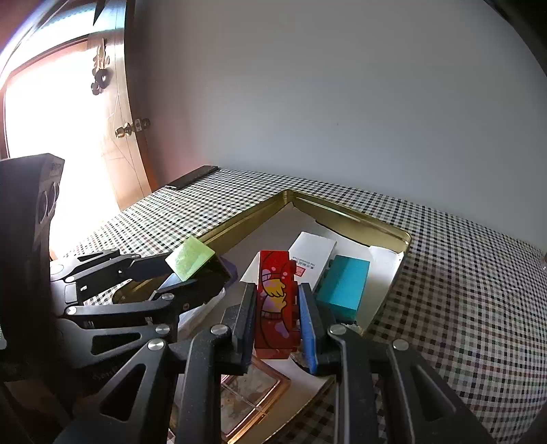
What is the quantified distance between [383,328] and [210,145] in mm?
682

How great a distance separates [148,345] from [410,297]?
248 mm

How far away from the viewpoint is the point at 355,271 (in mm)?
192

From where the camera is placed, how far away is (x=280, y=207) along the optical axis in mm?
317

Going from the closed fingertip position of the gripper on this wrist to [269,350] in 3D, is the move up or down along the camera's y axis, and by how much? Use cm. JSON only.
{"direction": "down", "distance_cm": 2.6}

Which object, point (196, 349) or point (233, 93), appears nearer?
point (196, 349)

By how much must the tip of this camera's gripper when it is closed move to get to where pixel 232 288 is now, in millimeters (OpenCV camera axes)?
(-50, 24, 99)

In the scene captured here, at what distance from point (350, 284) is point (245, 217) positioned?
15.9cm

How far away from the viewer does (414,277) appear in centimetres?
22.0

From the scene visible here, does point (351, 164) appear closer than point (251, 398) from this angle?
No

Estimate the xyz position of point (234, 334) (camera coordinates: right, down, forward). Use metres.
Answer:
(-0.017, 0.040, 0.076)

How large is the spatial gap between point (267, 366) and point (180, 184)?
1.708ft

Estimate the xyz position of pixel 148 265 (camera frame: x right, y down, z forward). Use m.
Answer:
(-0.101, 0.025, 0.142)

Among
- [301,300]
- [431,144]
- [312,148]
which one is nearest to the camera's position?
[301,300]

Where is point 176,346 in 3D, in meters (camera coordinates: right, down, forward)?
(-0.041, 0.046, 0.070)

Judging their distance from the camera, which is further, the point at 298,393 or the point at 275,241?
the point at 275,241

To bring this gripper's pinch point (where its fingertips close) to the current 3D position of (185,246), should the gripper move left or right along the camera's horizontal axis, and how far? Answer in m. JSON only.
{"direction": "left", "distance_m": 0.071}

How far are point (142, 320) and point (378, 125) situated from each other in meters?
0.459

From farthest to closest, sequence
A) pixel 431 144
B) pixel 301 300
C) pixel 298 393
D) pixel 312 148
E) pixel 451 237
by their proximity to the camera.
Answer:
pixel 312 148
pixel 431 144
pixel 451 237
pixel 298 393
pixel 301 300

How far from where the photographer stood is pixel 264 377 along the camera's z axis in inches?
5.14

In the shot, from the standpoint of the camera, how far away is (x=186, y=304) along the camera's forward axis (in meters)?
0.117

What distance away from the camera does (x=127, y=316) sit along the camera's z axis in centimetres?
8.1

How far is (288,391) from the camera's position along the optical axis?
13.2 cm

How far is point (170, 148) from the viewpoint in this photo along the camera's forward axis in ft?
2.484

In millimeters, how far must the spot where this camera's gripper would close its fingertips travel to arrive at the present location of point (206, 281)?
48

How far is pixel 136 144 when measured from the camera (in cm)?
67.0

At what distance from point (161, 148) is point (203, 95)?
0.397 metres
